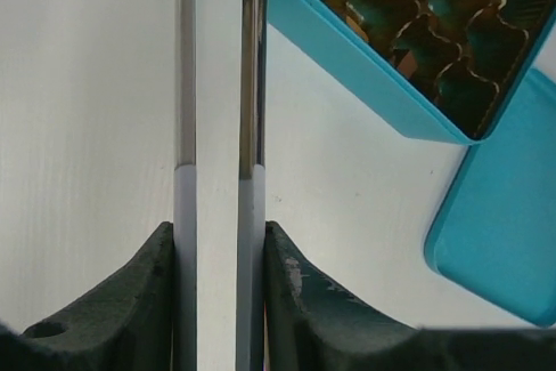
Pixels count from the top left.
**How far is the teal lid at column 539, row 179 from the end of the gripper fingers?**
Approximately 38.9 centimeters.

